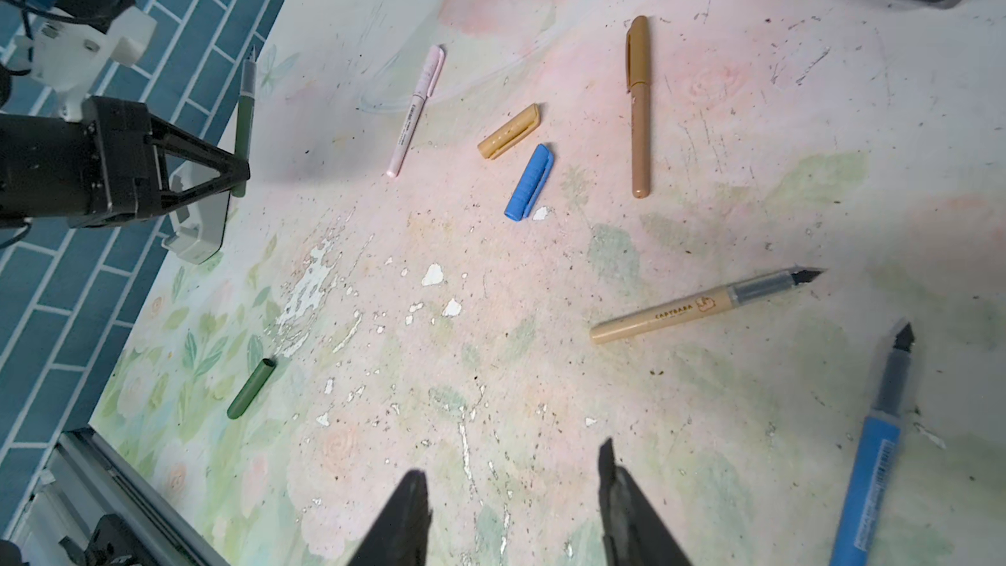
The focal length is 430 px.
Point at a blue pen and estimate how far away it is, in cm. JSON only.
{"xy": [878, 439], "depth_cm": 18.4}
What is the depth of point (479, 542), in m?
0.260
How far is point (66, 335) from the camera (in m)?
0.562
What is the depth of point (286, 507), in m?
0.341
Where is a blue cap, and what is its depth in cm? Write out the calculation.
Position in the image: (533, 179)
Opposite edges: (513, 220), (548, 149)
Apparent size = √((548 - 513)² + (220 - 149)²) = 79 px
True size ≈ 5.7 cm
Distance = focal length × true size / apparent size = 430 × 5.7 / 79 = 31.0 cm
